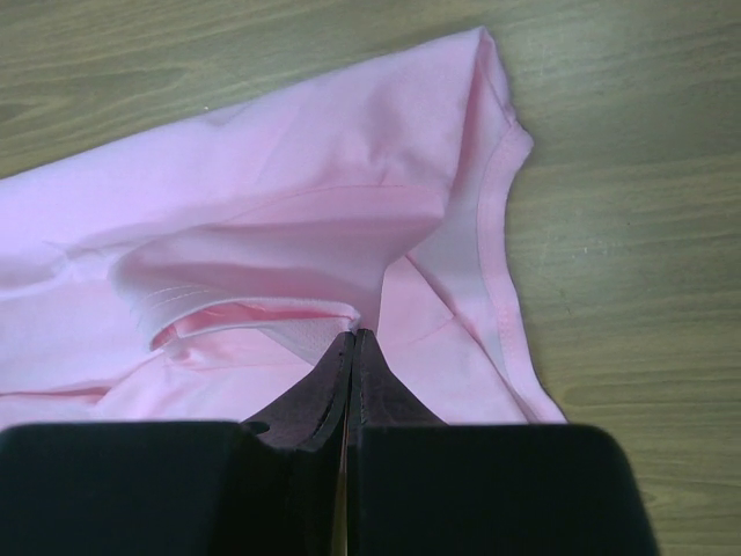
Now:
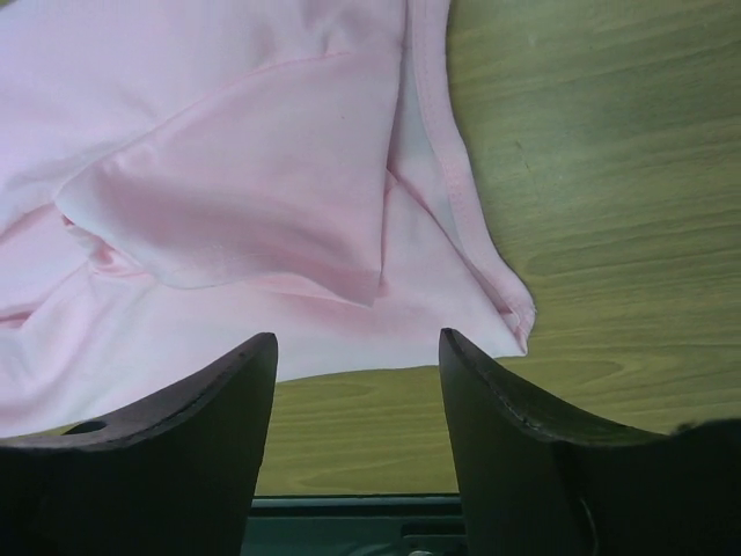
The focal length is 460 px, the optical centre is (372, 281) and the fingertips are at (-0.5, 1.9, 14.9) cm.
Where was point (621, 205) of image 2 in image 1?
[654, 352]
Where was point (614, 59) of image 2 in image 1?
[648, 234]
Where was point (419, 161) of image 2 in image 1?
[474, 300]
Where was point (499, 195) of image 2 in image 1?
[543, 333]
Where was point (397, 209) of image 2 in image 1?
[450, 339]
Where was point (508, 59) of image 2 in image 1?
[557, 226]
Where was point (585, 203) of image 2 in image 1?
[620, 347]
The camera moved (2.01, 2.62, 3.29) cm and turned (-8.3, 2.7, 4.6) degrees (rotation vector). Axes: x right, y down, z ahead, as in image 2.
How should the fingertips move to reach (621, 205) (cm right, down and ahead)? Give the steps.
Same point in image 1: (654, 352)
Lens distortion: small
Corrected for the turn = (654, 352) rotated by (8.3, -2.7, -4.6) degrees = (625, 263)
Disparity in y = 263 - 205 = 58 px
Pixels from centre = 263 - 281 = -18 px
Depth = (focal length * move down - pixels from centre * move ahead) / disparity = (460 * 2.62 - (-18) * 3.29) / 58 = (1205.2 - (-59.22)) / 58 = 1264.42 / 58 = 21.8 cm
Right of the camera ≈ 11.9 cm
Down from the camera ≈ -3.7 cm
Offset = (right, down, depth) - fingertips = (11.9, -3.7, 21.8) - (-0.5, 1.9, 14.9) = (12.4, -5.6, 6.9) cm
Between the fingers? no
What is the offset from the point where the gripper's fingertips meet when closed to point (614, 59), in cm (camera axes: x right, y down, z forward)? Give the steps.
Same point in image 1: (648, 234)
Lens distortion: small
Corrected for the turn = (648, 234) rotated by (8.3, -2.7, -4.6) degrees = (619, 146)
Disparity in y = 146 - 59 = 87 px
Pixels from centre = 146 - 281 = -135 px
Depth = (focal length * move down - pixels from centre * move ahead) / disparity = (460 * 2.62 - (-135) * 3.29) / 87 = (1205.2 - (-444.15)) / 87 = 1649.35 / 87 = 19.0 cm
Right of the camera ≈ 10.1 cm
Down from the camera ≈ -9.3 cm
Offset = (right, down, depth) - fingertips = (10.1, -9.3, 19.0) - (-0.5, 1.9, 14.9) = (10.6, -11.2, 4.1) cm
Between the fingers? no
